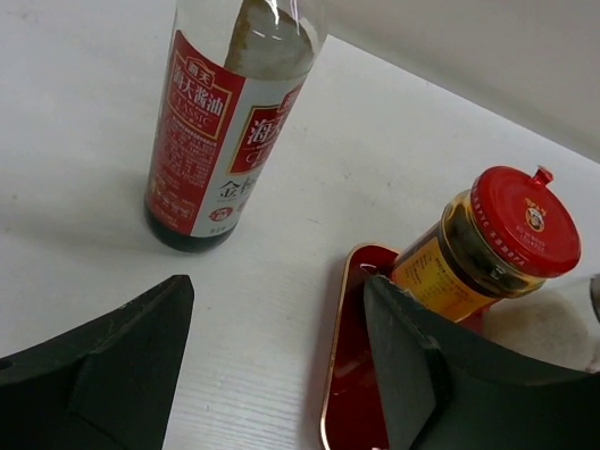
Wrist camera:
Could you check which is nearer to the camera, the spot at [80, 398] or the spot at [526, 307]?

Closer: the spot at [80, 398]

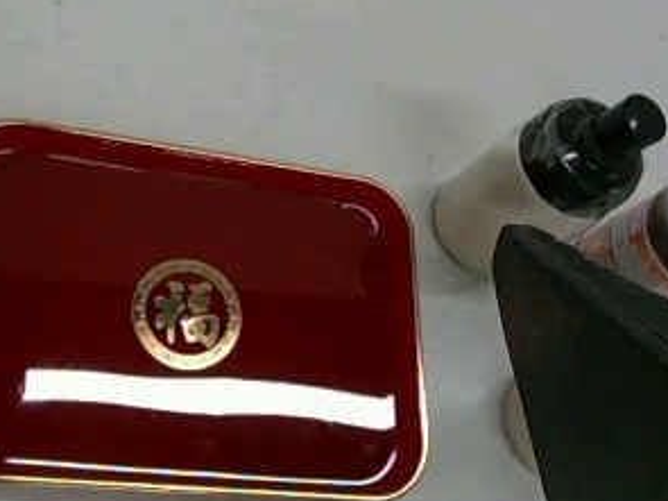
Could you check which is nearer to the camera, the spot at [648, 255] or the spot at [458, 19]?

Closer: the spot at [648, 255]

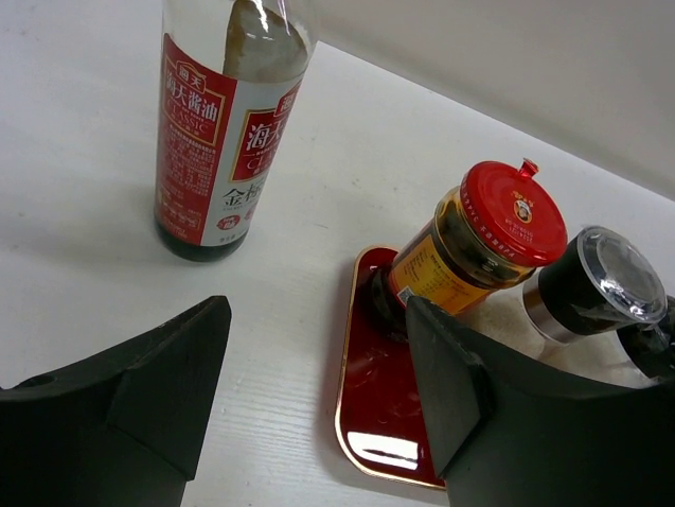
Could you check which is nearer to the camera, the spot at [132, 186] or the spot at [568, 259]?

Closer: the spot at [568, 259]

